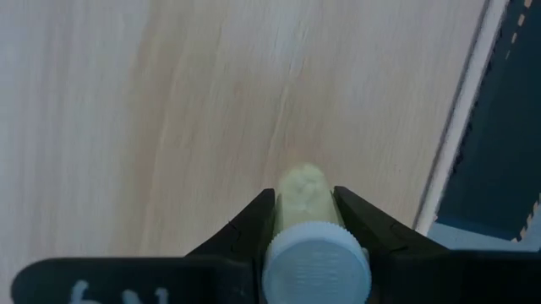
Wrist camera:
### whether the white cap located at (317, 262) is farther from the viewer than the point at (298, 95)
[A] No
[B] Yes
[A] No

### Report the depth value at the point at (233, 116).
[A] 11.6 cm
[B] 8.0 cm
[A] 11.6 cm

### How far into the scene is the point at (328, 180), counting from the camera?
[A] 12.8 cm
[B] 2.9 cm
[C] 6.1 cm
[A] 12.8 cm

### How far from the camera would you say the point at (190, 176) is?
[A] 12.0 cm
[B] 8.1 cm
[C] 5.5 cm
[A] 12.0 cm

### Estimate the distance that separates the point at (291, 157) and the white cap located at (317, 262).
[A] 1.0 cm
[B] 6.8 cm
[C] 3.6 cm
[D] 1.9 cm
[B] 6.8 cm

